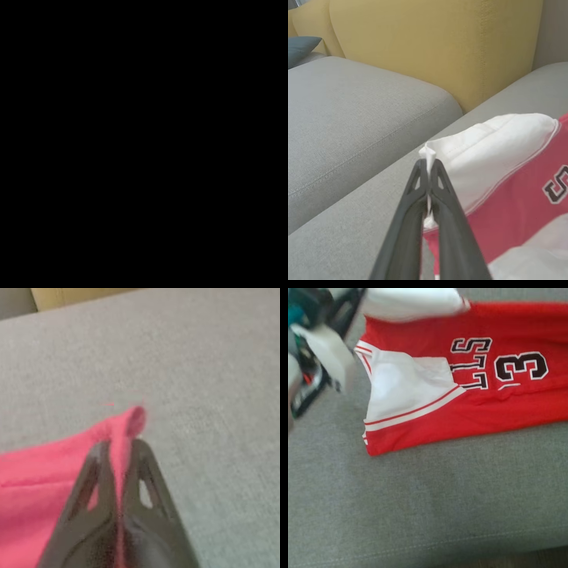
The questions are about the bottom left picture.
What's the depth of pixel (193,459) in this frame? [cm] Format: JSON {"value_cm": 21}
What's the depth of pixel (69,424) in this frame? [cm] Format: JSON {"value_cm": 23}
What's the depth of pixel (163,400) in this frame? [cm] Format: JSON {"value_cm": 24}
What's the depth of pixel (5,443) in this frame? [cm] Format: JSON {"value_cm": 22}
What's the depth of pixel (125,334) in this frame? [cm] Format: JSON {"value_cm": 29}
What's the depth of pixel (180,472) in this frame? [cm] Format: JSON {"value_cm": 20}
